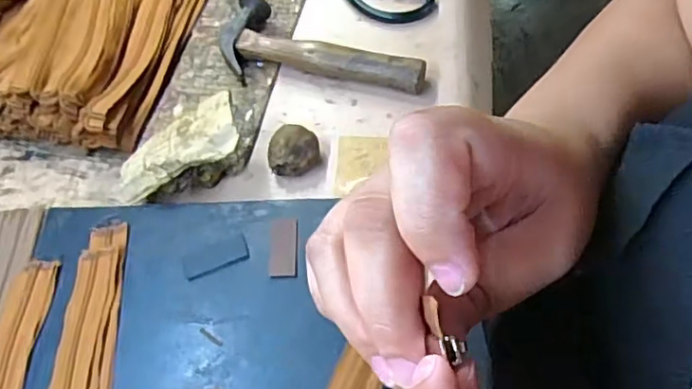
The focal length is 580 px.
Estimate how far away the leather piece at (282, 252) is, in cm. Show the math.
Endpoints: (284, 218), (282, 278)
Actual span ≈ 4.6 cm
Span in pixels = sqrt((284 - 282)^2 + (278 - 218)^2) = 60 px
Distance = focal length * actual span / span in pixels = 580 * 4.6 / 60 = 44.5 cm
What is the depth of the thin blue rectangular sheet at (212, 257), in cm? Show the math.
Endpoints: (183, 271), (247, 245)
Actual span ≈ 5.4 cm
Span in pixels = sqrt((247 - 183)^2 + (271 - 245)^2) = 69 px
Distance = focal length * actual span / span in pixels = 580 * 5.4 / 69 = 45.4 cm
